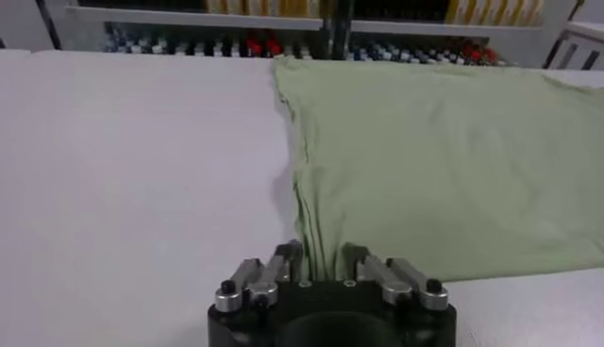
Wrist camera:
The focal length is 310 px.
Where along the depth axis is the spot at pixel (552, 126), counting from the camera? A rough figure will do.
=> Roughly 16 inches from the viewpoint.
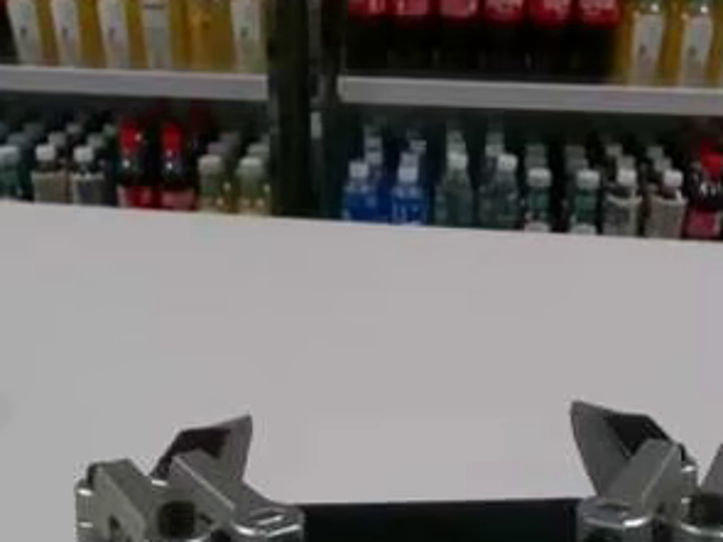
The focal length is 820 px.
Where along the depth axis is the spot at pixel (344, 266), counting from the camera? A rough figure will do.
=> Roughly 22 inches from the viewpoint.
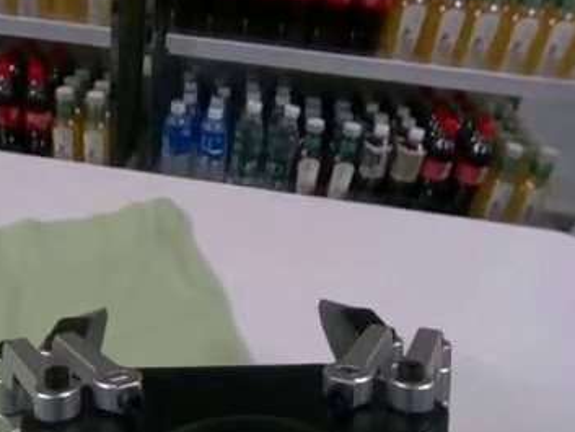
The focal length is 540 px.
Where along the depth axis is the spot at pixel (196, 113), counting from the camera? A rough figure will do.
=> Roughly 47 inches from the viewpoint.
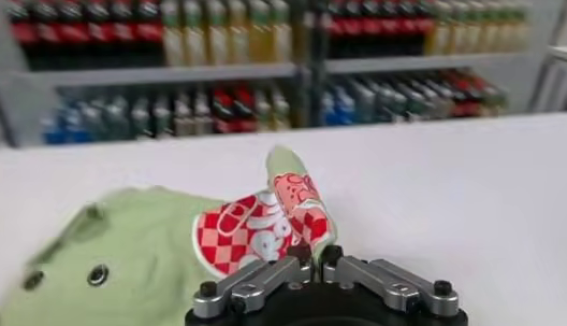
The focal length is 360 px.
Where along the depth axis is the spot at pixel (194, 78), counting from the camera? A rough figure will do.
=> Roughly 47 inches from the viewpoint.
